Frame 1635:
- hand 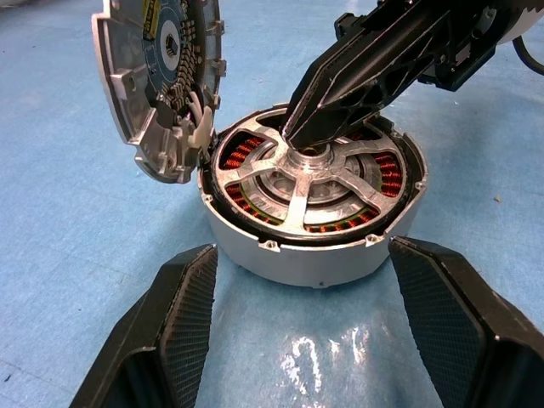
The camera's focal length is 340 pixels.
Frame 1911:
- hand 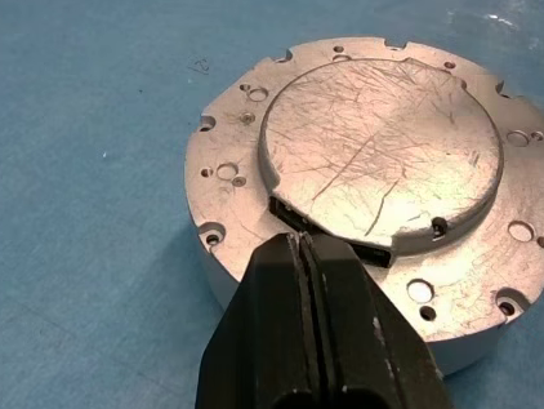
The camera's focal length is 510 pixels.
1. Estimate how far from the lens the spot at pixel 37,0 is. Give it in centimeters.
About 25.7 centimetres.
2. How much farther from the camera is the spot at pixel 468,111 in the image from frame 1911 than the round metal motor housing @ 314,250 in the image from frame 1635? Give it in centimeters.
2.2 centimetres.
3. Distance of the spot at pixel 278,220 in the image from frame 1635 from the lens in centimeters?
About 12.1 centimetres.
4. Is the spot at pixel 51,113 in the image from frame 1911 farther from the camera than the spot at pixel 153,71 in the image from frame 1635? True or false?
True.
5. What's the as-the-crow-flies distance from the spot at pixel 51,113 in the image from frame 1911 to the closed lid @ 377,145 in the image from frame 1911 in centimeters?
About 14.0 centimetres.
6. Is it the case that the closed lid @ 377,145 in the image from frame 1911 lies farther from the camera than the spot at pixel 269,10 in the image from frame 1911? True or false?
False.
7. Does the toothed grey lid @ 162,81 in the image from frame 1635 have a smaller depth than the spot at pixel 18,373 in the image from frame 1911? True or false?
True.
